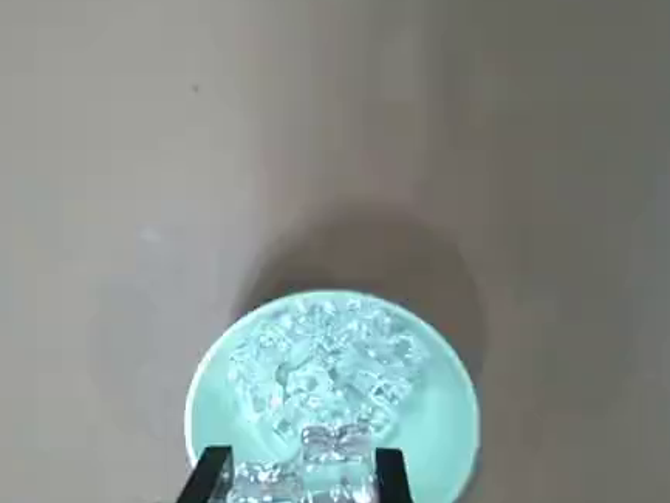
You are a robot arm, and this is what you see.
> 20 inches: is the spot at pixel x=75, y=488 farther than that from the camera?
no
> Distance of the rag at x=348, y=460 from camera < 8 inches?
I can't answer that: there isn't a rag in the photo.
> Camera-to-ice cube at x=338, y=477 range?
About 6 inches from the camera.
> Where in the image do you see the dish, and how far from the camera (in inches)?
x=437, y=438, 12 inches
